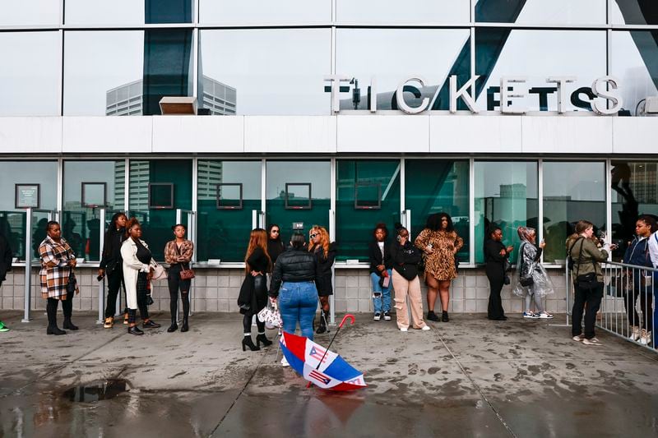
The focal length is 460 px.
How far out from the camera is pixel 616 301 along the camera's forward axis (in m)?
7.19

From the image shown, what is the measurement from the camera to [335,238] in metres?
9.02

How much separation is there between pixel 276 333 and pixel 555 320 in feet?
16.2

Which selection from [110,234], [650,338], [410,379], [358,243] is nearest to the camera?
[410,379]

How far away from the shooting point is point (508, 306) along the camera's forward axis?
8.78 meters

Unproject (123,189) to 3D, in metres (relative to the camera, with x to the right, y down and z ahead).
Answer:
(-4.17, -0.60, 9.31)

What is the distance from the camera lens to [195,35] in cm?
954

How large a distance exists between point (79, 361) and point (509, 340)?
5866mm

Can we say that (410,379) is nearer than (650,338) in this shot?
Yes

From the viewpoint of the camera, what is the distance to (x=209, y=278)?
9.00m

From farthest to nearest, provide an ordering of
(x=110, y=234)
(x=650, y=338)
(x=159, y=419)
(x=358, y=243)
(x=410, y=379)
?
1. (x=358, y=243)
2. (x=110, y=234)
3. (x=650, y=338)
4. (x=410, y=379)
5. (x=159, y=419)

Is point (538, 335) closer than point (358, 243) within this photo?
Yes

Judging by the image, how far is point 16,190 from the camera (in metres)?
9.43

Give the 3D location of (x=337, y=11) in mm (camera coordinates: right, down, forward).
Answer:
(178, -4276, 9461)

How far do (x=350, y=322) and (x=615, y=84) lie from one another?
6632mm

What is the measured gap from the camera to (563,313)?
8.75 meters

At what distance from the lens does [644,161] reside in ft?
29.8

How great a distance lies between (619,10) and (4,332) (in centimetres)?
1292

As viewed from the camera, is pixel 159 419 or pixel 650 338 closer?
pixel 159 419

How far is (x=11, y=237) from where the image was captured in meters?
9.27

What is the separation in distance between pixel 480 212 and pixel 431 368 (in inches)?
177

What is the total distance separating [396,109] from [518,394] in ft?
19.2

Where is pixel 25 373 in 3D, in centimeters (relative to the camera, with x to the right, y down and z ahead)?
(-350, 179, 530)
